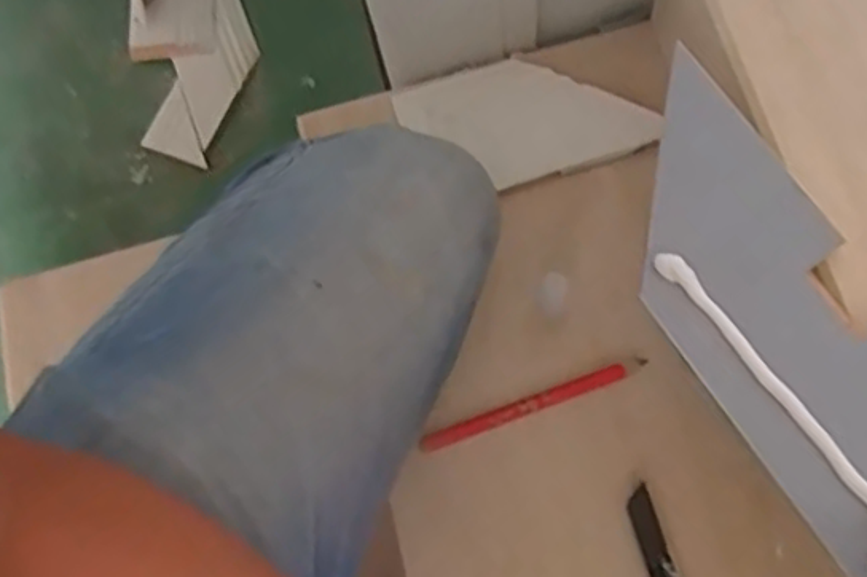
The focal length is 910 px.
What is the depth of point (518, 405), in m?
0.603
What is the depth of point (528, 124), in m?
0.669
